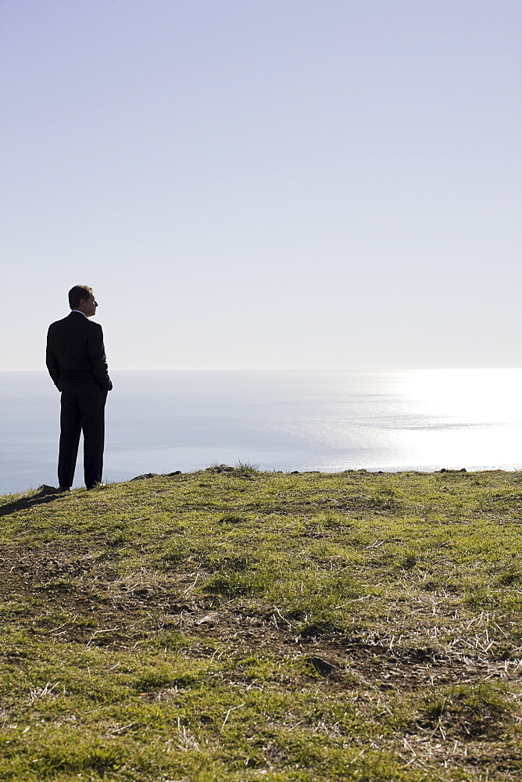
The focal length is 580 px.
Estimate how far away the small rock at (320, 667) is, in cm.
427.7
